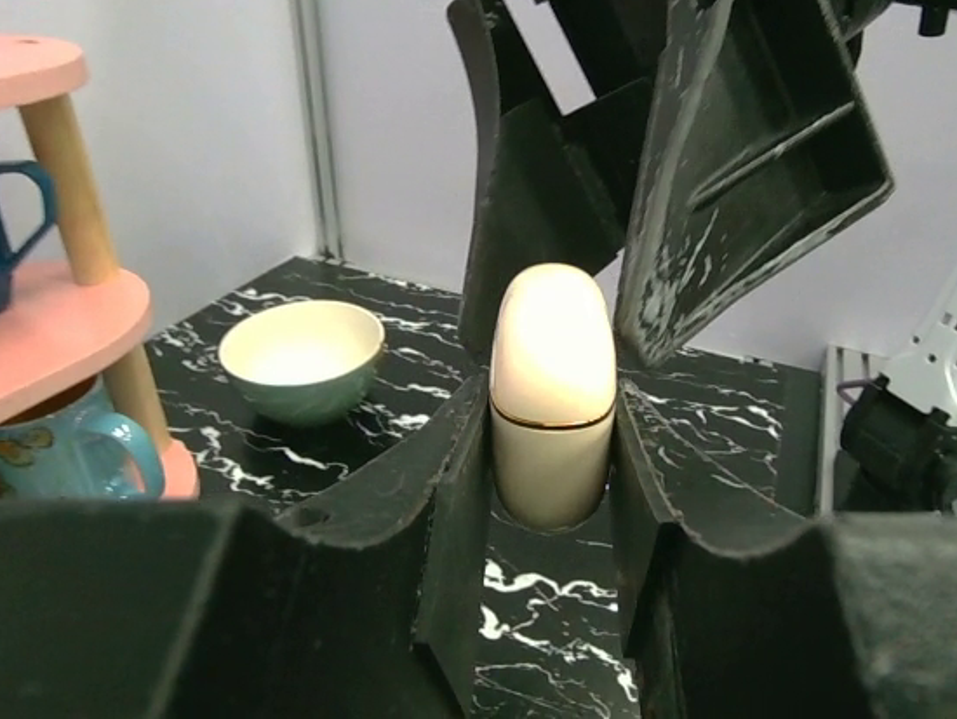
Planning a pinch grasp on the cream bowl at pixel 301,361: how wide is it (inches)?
Best guess: 5.7 in.
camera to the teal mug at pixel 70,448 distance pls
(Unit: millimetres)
Somewhere near 457 mm.
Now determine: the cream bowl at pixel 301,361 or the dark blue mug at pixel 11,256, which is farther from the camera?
The cream bowl is further away.
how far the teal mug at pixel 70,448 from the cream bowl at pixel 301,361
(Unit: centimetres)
roughly 25.8 cm
